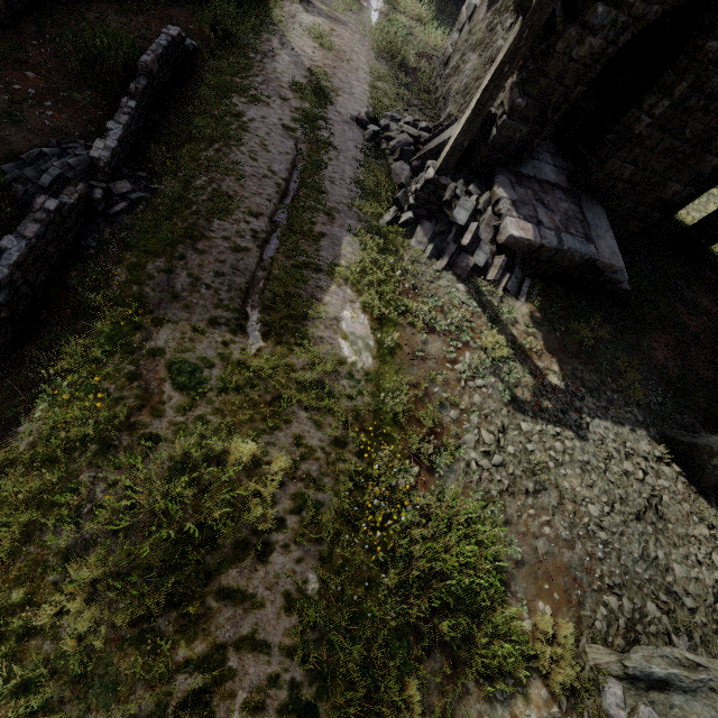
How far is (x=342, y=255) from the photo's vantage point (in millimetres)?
7070

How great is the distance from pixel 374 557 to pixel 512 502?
257 cm

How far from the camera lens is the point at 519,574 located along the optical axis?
5254mm

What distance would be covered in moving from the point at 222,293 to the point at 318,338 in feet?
5.52

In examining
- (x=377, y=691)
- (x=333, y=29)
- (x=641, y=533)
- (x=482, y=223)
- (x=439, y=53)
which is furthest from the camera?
(x=439, y=53)

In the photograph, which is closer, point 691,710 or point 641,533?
point 691,710

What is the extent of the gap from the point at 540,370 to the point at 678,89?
643cm

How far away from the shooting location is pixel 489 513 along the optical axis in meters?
5.52

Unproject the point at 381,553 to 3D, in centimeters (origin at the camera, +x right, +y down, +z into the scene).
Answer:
(30, 252, 464)

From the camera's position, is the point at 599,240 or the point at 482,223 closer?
the point at 482,223

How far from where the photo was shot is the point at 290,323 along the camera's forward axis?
233 inches

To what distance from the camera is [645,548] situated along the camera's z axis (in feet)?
20.6

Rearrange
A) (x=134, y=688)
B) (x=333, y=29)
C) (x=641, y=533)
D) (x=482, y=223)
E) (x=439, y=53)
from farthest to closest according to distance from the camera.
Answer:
(x=439, y=53) → (x=333, y=29) → (x=482, y=223) → (x=641, y=533) → (x=134, y=688)

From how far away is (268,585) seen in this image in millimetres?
4109

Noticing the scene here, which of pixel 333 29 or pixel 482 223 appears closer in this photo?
pixel 482 223

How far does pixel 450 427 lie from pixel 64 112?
9072 millimetres

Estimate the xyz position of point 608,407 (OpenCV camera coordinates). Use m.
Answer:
(5.32, 1.04, 7.65)

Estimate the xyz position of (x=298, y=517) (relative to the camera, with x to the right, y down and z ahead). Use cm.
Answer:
(-76, 202, 456)

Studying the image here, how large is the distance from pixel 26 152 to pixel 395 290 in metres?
6.65

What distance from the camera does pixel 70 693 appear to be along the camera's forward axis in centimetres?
321

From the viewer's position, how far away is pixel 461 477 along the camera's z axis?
5684mm

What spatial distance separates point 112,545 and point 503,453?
5.66 meters

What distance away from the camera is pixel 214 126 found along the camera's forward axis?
25.2 feet
